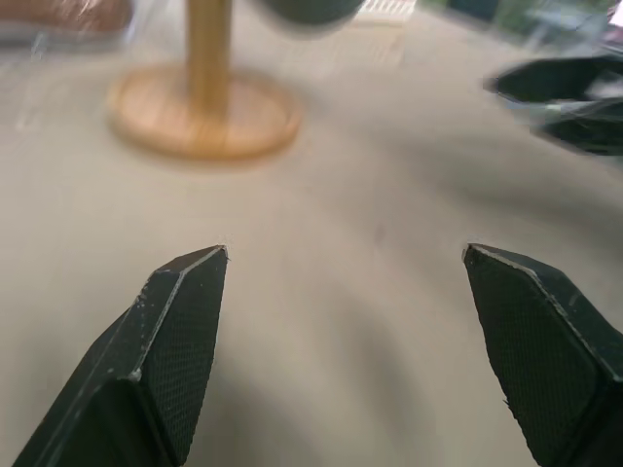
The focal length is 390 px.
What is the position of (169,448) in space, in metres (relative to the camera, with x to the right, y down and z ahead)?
(-0.023, 0.035, 0.063)

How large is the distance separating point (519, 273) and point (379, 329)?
0.082 meters

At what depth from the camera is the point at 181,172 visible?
213 mm

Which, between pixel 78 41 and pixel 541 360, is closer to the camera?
pixel 541 360

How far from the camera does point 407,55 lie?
46.9 cm

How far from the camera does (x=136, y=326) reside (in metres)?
0.063

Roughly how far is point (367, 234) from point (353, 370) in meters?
0.079

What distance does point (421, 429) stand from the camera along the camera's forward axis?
0.121 metres

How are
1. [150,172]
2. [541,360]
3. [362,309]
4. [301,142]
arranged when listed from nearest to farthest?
1. [541,360]
2. [362,309]
3. [150,172]
4. [301,142]

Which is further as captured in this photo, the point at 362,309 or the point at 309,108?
the point at 309,108

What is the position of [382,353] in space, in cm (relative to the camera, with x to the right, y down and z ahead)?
(2.6, 4.4, 14.3)

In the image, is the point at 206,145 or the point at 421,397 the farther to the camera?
the point at 206,145

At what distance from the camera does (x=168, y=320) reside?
0.065 m

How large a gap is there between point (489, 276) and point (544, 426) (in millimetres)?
32

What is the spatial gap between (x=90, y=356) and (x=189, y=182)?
0.519 ft

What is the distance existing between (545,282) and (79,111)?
0.881ft

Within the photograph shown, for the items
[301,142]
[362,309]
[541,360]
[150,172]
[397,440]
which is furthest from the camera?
[301,142]

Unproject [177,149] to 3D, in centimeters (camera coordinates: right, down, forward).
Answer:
(-7.9, -5.1, 22.5)

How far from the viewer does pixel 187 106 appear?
0.248 metres

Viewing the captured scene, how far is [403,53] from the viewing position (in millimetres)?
478

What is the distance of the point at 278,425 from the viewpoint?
0.379ft

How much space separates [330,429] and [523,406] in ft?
0.208

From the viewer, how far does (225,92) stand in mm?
251
